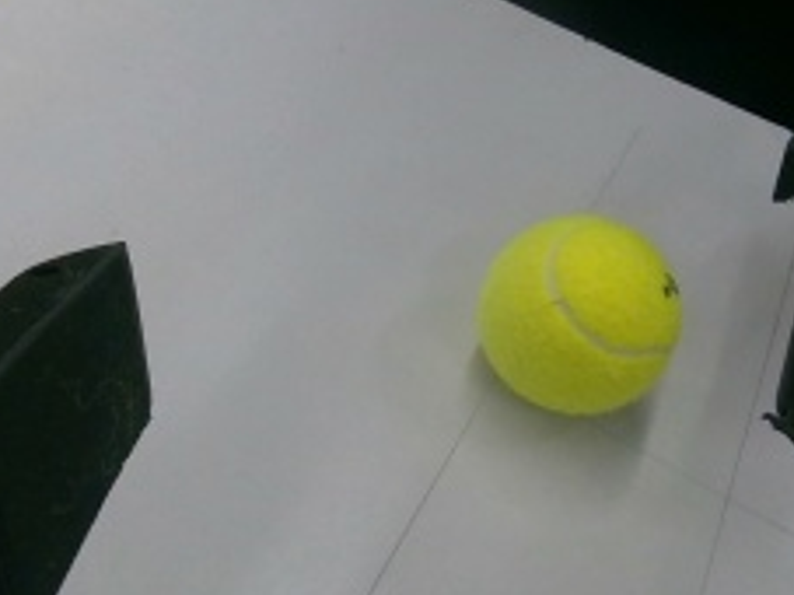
Would the fuzzy yellow tennis ball make it through a 0.03 m-wide passage? True or false?
false
The fuzzy yellow tennis ball is how far from the camera?
0.230 m
